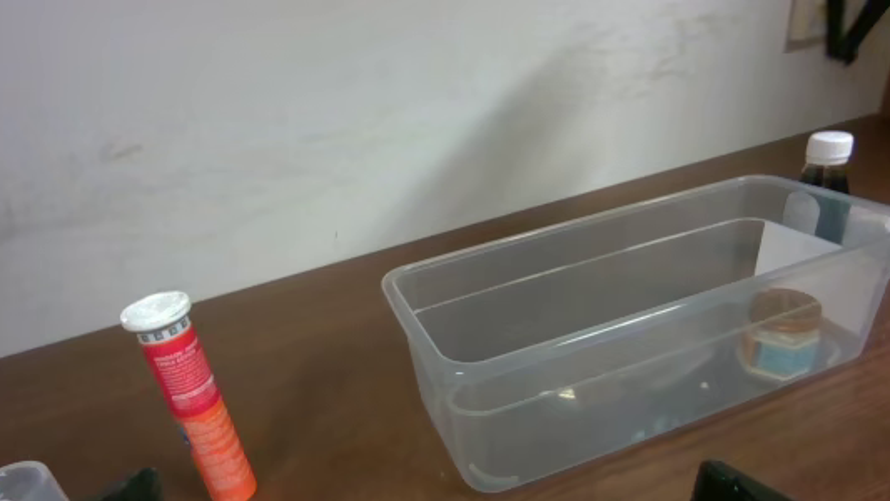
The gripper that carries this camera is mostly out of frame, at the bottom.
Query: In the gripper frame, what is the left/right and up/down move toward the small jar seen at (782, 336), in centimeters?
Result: 21.7 cm right; 9.4 cm down.
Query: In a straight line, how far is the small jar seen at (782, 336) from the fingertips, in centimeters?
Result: 32.3 cm.
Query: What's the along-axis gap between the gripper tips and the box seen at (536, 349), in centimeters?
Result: 16.0 cm.
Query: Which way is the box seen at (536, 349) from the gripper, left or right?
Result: Right.
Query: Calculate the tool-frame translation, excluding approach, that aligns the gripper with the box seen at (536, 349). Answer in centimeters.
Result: 5.2 cm right; 6.7 cm down.
